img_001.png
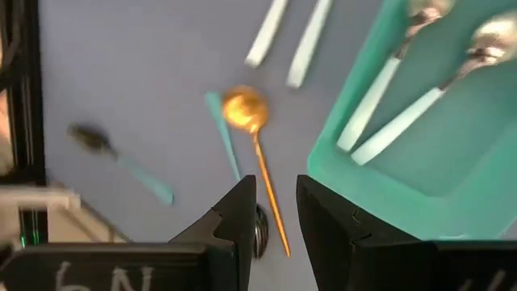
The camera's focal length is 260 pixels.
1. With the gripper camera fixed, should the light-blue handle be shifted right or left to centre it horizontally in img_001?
right
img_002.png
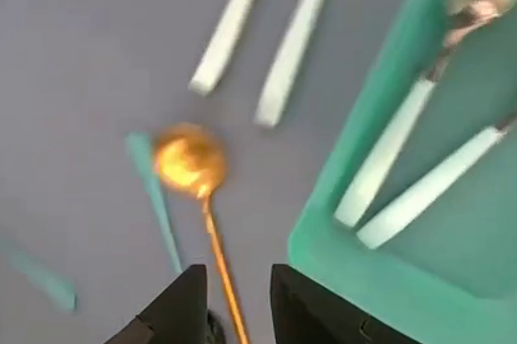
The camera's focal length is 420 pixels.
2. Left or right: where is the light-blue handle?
left
